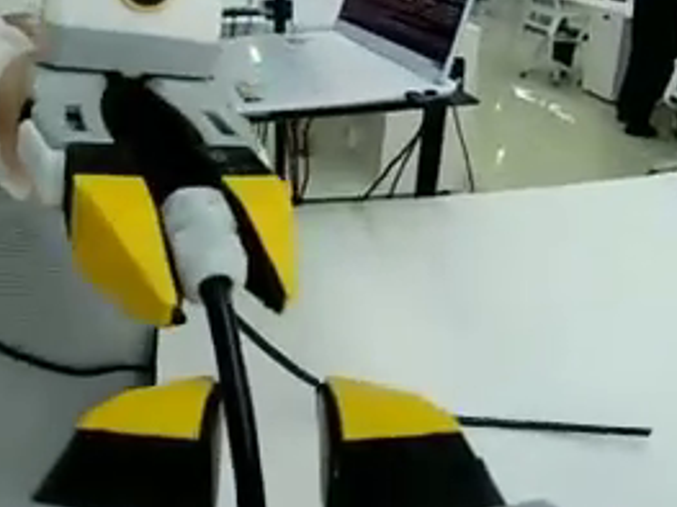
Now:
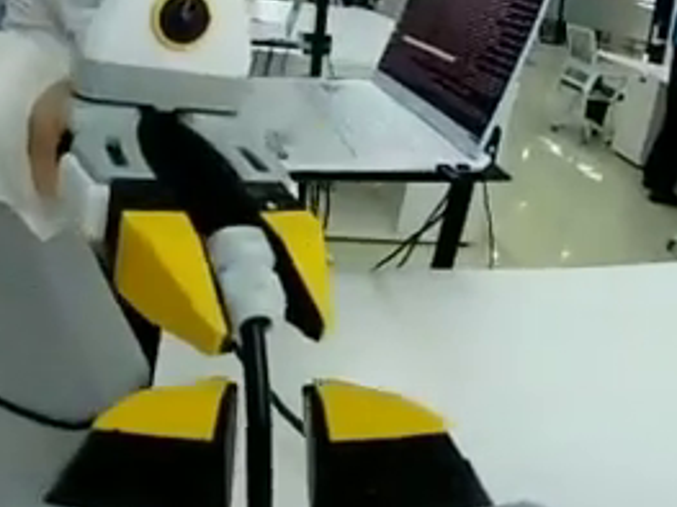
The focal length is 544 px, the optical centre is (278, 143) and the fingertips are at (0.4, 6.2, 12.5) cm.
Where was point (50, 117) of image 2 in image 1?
[13, 89]
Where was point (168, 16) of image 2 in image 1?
out of view
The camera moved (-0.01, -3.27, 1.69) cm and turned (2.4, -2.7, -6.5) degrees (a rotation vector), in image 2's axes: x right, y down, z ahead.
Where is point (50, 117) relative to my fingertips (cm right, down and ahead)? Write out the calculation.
In image 1: (13, 89)
Lens distortion: too large to triangulate
Estimated depth ≈ 26.6 cm
Right of the camera ≈ -11.9 cm
Down from the camera ≈ -1.4 cm
Offset = (right, down, depth) − fingertips = (-11.9, -1.4, 26.6) − (0.4, 6.2, 12.5) = (-12.3, -7.6, 14.1) cm
Would closing now pinch that exact spot? no
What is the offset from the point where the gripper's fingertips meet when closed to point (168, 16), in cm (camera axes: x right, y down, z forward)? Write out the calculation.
In image 1: out of view, so can't triangulate
Estimated depth ≈ 22.0 cm
Right of the camera ≈ -4.6 cm
Down from the camera ≈ -5.3 cm
Offset = (right, down, depth) − fingertips = (-4.6, -5.3, 22.0) − (0.4, 6.2, 12.5) = (-5.0, -11.5, 9.5) cm
Would closing now pinch that exact spot? no
